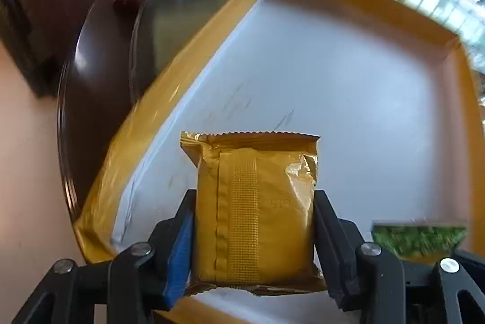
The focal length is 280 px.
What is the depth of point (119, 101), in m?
0.27
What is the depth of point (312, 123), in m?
0.25
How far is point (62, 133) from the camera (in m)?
0.24
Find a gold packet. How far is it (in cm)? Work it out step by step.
Location: (254, 212)
Endpoints: (195, 214), (313, 209)
Apparent size = √((313 − 195)² + (214 − 209)²) = 118 px
Actual size ≈ 4.5 cm
Distance = focal length × actual size ÷ apparent size = 280 × 4.5 ÷ 118 = 10.7 cm
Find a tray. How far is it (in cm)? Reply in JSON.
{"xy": [348, 72], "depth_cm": 29.4}
